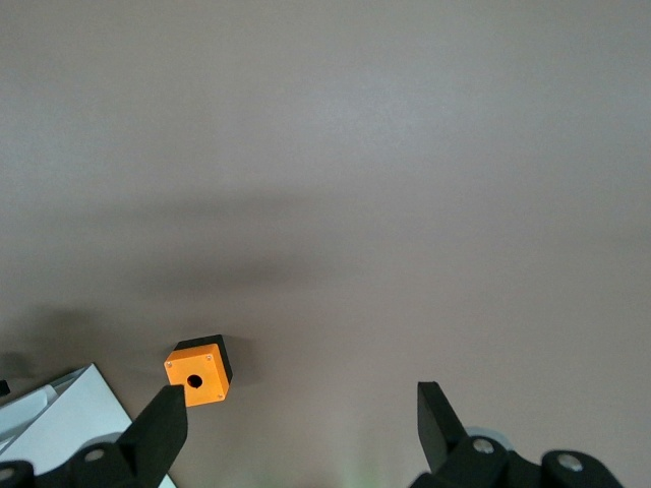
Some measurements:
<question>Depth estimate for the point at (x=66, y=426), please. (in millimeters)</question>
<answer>The depth is 515 millimeters.</answer>
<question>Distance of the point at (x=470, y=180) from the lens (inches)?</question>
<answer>Estimated at 22.5 inches.</answer>
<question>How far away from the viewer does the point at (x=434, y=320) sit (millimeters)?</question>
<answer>Looks like 622 millimeters.</answer>
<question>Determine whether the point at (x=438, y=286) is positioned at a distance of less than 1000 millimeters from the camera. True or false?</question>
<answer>true</answer>
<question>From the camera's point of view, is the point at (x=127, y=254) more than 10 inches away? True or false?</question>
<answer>true</answer>
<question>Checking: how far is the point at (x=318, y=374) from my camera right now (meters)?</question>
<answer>0.639 meters from the camera.</answer>
